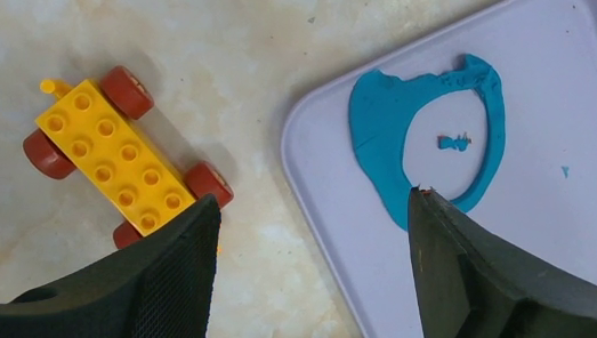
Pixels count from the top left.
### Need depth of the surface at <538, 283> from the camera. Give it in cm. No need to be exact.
~9 cm

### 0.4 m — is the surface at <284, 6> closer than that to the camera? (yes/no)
yes

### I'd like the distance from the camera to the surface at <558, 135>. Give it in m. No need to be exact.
~0.30 m

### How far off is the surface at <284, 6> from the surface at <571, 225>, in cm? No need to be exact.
~23 cm

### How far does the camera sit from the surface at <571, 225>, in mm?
~319 mm

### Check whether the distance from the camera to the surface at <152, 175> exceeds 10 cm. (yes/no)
yes

